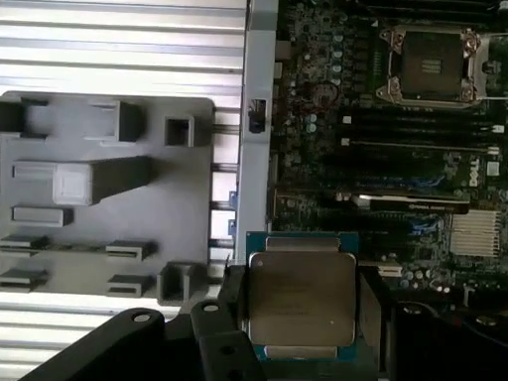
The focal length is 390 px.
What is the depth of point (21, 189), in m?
0.40
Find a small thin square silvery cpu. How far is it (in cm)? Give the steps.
Position in the image: (301, 304)
Endpoints: (301, 358), (303, 232)
Size in pixels = √((303 − 301)² + (358 − 232)²) = 126 px
Actual size ≈ 5.1 cm
Distance = focal length × actual size / size in pixels = 390 × 5.1 / 126 = 15.8 cm
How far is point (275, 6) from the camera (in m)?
0.24
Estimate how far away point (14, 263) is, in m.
0.40
